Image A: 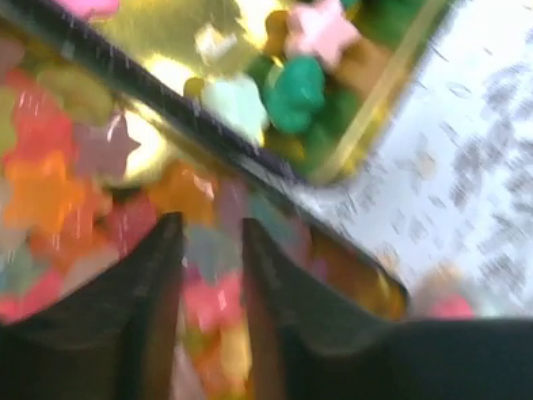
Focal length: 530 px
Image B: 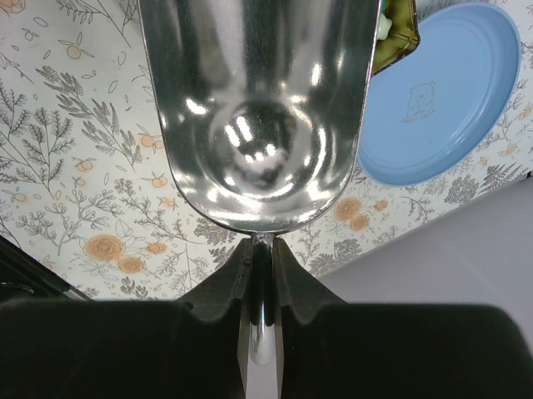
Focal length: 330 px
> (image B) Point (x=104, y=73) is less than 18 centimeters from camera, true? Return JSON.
{"result": false}
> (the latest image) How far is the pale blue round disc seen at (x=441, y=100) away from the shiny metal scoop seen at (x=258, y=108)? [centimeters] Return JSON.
{"result_cm": 33.9}
